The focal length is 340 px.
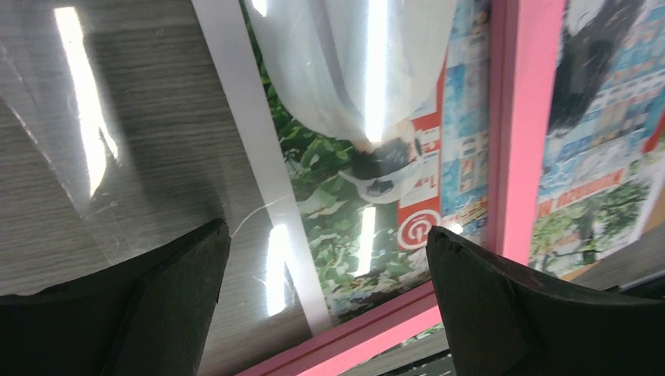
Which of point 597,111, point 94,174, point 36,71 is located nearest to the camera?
point 36,71

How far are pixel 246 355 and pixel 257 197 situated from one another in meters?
0.112

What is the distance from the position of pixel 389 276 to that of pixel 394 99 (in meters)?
0.113

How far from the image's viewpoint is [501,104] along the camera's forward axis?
149 mm

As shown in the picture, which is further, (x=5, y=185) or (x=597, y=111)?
(x=597, y=111)

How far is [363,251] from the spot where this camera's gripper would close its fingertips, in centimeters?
5.0

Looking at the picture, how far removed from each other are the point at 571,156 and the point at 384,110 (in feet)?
0.457

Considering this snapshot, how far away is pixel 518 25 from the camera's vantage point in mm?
124

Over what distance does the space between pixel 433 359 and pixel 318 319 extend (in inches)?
5.75

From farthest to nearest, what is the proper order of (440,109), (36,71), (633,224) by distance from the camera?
(633,224)
(440,109)
(36,71)

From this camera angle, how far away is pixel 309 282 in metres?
0.189

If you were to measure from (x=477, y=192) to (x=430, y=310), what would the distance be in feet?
0.252

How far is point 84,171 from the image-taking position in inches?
4.72

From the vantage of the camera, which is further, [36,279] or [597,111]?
[597,111]

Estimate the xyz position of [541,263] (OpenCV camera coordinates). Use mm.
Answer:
(165, 59, 264)

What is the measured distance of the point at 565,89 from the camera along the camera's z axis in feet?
0.579

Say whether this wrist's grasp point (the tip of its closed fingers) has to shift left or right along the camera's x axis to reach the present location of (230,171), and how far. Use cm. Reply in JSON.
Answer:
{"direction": "left", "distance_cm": 3.9}

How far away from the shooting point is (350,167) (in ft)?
0.520

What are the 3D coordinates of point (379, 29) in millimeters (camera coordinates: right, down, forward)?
(18, -61, 129)

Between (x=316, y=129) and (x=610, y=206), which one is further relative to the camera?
(x=610, y=206)

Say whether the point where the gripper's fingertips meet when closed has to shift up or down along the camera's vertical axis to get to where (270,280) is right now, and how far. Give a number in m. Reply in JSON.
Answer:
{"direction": "down", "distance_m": 0.030}

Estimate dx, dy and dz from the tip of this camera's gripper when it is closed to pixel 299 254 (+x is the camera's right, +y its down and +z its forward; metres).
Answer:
(-0.014, 0.016, 0.026)

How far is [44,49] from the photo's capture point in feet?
0.326

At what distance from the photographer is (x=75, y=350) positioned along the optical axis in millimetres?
61

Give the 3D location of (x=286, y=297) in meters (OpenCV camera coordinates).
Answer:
(-0.026, 0.061, 0.189)

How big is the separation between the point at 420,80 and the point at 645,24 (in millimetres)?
132

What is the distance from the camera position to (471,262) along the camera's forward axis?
100mm
